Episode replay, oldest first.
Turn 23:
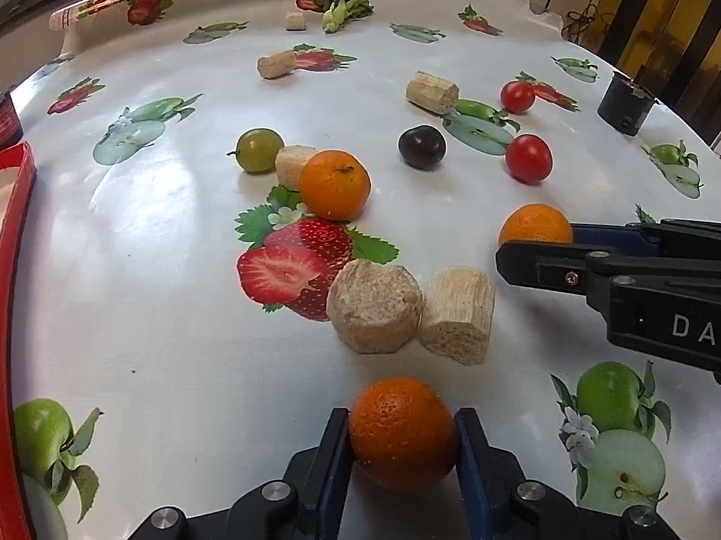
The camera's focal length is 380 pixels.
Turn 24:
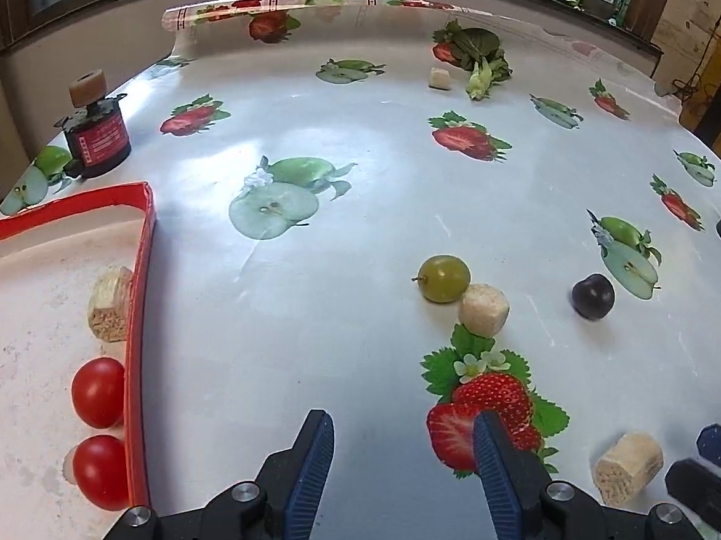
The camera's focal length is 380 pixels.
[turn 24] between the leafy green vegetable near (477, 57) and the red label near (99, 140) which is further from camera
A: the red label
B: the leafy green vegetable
B

